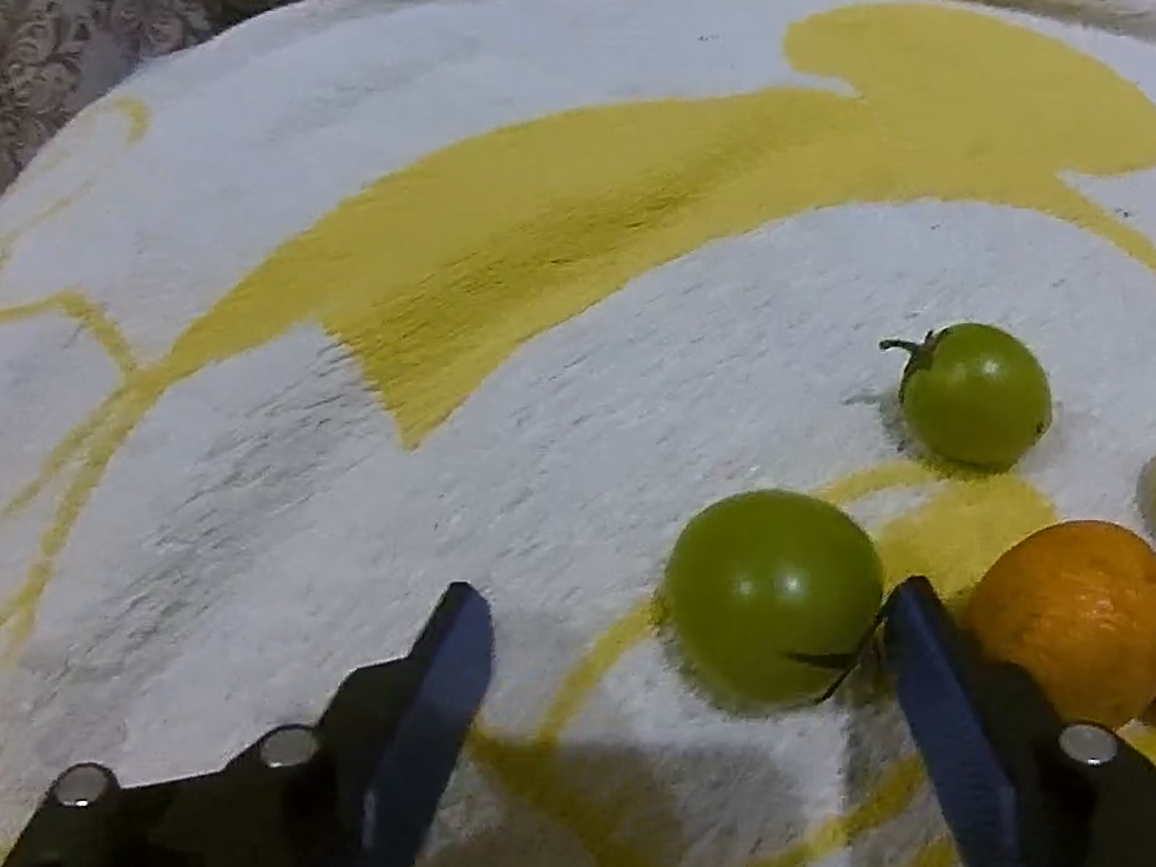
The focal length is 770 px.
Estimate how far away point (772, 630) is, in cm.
10.7
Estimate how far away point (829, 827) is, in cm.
10.8
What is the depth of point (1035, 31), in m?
0.29
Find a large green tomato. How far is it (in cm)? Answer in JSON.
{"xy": [775, 596], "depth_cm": 10.8}
